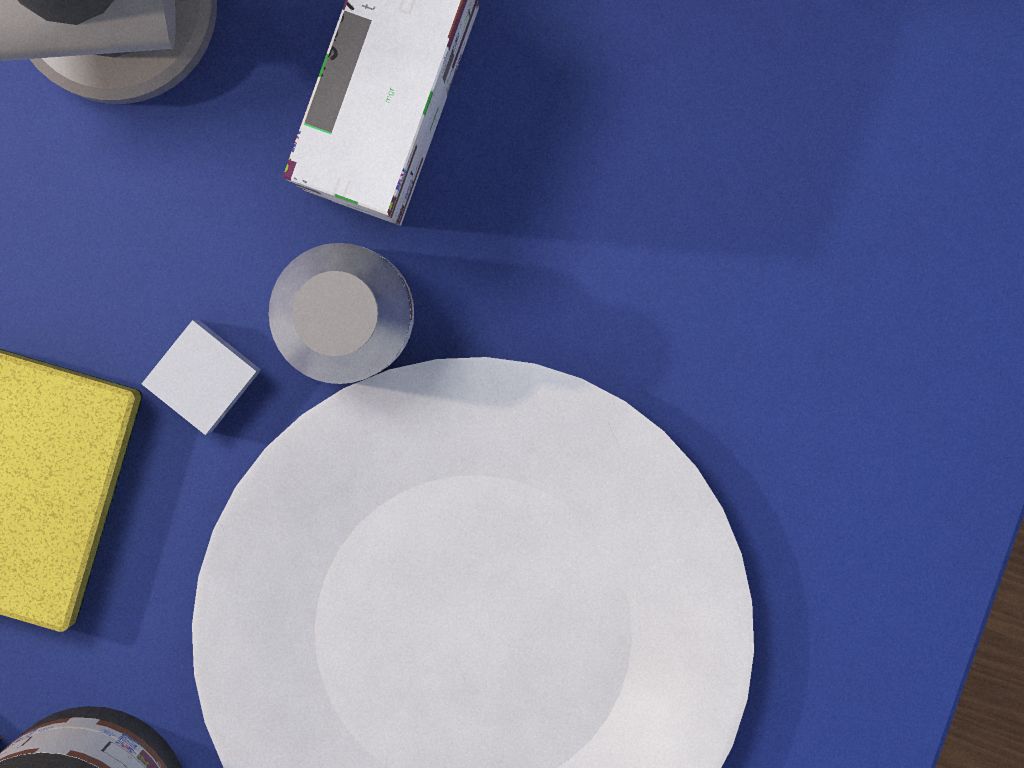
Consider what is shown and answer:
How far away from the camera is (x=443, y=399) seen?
1.412m

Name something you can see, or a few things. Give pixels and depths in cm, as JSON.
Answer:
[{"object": "bottle", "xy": [341, 313], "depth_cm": 131.0}]

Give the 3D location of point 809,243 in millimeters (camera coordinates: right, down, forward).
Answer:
(114, -54, 1429)

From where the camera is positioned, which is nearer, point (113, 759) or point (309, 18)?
point (113, 759)

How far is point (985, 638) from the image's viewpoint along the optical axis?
2.226m

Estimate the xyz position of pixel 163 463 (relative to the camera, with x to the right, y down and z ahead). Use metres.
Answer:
(-0.134, 0.031, 1.429)

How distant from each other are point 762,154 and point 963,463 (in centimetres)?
14.2

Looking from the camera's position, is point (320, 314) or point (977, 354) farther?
point (977, 354)

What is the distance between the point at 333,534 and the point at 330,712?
0.068m

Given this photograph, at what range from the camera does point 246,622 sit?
4.645ft

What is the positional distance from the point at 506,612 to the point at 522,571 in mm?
17

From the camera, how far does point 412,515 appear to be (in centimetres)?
142.6

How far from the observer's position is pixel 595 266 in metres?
1.429

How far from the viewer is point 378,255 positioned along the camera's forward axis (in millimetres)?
1346

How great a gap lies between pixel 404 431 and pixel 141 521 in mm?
108

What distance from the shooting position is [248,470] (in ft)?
4.613

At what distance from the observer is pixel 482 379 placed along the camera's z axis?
4.621 ft
